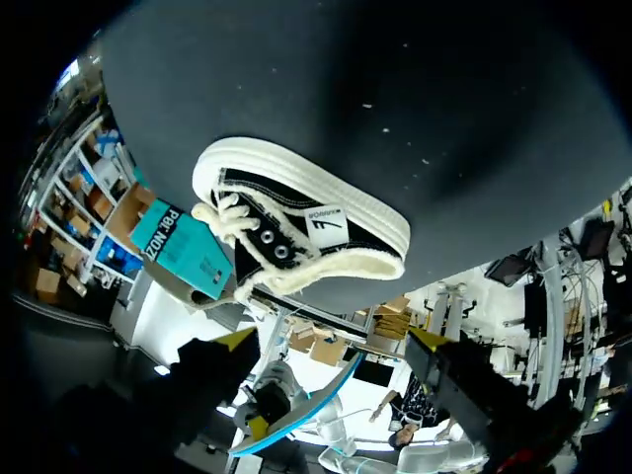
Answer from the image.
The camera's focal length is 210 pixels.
**How far is the shoebox located at (x=183, y=251) from where the picture was taken?**
40.7 cm

**Can you measure the shoebox located at (x=183, y=251) to the shoe located at (x=297, y=237)?**
40.4 cm

**What depth does the camera see the shoe located at (x=297, y=237) at?**
16.7 cm

